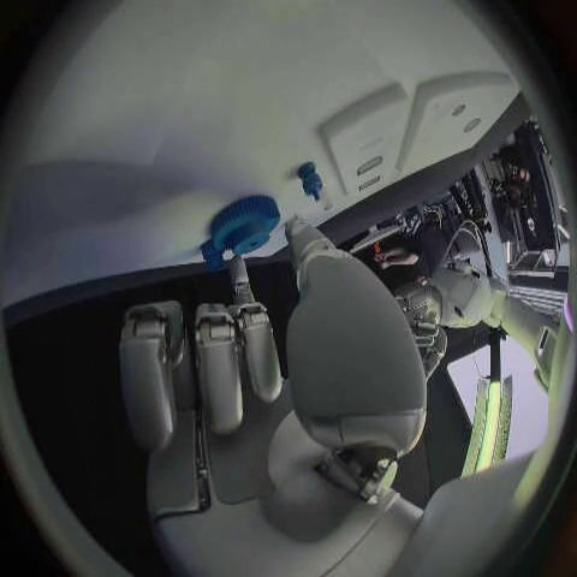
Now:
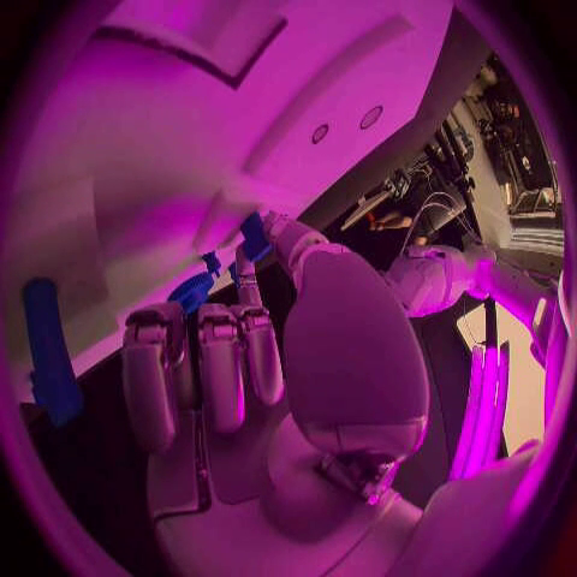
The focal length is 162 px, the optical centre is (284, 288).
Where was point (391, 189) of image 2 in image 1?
[402, 224]
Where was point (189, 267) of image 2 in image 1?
[280, 169]
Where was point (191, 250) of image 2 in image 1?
[312, 135]
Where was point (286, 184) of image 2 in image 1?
[409, 139]
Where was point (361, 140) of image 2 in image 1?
[451, 141]
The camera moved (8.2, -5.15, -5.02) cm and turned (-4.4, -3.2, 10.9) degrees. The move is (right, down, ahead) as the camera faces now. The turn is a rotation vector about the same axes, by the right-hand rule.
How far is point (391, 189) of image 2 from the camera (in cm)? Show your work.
Same point in image 1: (402, 224)
Lens distortion: too large to triangulate
Estimated depth ≈ 113.9 cm
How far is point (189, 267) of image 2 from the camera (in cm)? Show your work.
Same point in image 1: (280, 169)
Lens distortion: too large to triangulate
Estimated depth ≈ 14.0 cm
